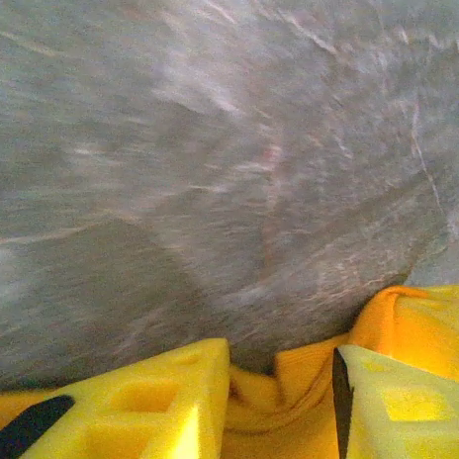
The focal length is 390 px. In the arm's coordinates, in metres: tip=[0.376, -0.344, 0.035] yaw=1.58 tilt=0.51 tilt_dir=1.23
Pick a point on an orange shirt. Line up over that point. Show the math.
Orange shirt: pixel (291, 381)
Spot straight below the gripper: (252, 319)
Gap right in the picture ≈ 0.008 m
Gap up in the picture ≈ -0.024 m
Picture right, in the arm's axes = (cos(yaw), sin(yaw)) = (cos(1.58), sin(1.58)) = (-0.009, 1.000)
Picture up, in the arm's axes = (-sin(yaw), cos(yaw)) = (-1.000, -0.009)
Move = gap right * picture right + gap up * picture up = 0.008 * (-0.009, 1.000) + (-0.024) * (-1.000, -0.009) = (0.024, 0.008) m
Target = tip + move = (0.376, -0.344) + (0.024, 0.008) = (0.400, -0.336) m
Distance to move = sqrt(0.024^2 + 0.008^2) = 0.025 m
Lined up to begin with (within 0.02 m)? 0.025 >= 0.02, so no
